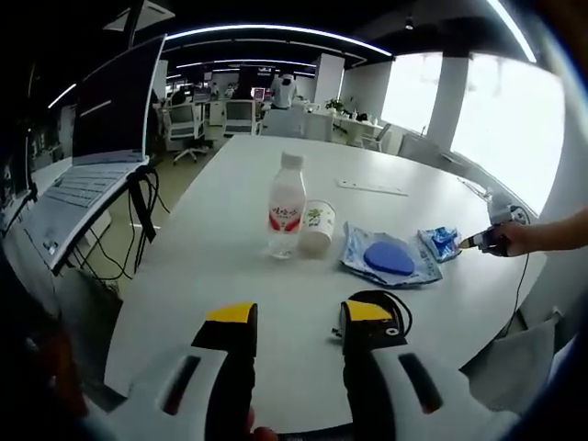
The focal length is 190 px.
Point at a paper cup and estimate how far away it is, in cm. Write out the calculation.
Pixel: (319, 215)
Edges: (312, 252), (323, 200)
Apparent size = √((323 - 312)² + (252 - 200)²) = 53 px
Actual size ≈ 10.1 cm
Distance = focal length · actual size / apparent size = 190 · 10.1 / 53 = 36.2 cm
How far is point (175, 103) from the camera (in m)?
1.86
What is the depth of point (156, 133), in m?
2.42
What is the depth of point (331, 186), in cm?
58.4
